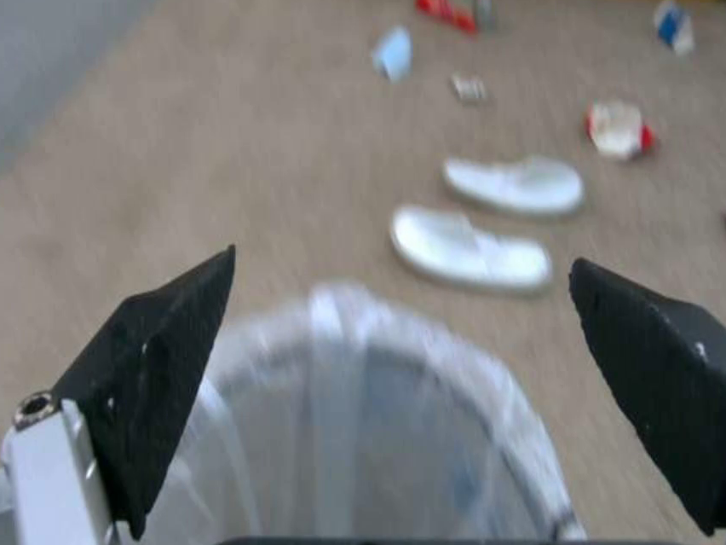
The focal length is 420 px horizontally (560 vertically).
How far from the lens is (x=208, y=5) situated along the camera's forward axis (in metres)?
1.194

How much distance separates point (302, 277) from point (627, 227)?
0.579m

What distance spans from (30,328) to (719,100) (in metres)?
1.451

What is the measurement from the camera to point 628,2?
131.2 cm

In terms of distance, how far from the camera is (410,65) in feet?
3.382

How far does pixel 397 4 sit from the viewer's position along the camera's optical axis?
1235mm

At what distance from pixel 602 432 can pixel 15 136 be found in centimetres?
110.3

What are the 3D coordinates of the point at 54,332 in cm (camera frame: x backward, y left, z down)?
(-58.3, 43.0, 6.3)

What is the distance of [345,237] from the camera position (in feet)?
2.284

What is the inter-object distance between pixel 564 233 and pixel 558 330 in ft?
0.566

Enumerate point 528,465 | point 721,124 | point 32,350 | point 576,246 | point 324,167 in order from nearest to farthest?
point 528,465, point 32,350, point 576,246, point 324,167, point 721,124

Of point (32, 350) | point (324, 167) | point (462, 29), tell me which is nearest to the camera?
point (32, 350)

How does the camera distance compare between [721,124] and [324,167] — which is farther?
[721,124]

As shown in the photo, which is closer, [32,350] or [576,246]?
[32,350]

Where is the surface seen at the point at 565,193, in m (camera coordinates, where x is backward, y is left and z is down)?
(-0.734, -0.365, -0.107)

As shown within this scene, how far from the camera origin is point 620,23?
1.216 m

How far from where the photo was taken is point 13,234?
683mm

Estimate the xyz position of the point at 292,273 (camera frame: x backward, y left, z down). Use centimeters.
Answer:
(-65.1, 10.9, 0.1)

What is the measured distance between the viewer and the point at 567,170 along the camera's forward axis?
2.499 ft

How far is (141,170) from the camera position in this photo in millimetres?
782

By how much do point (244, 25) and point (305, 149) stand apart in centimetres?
48.9

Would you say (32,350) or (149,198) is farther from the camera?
(149,198)

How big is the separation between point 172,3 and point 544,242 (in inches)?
44.43
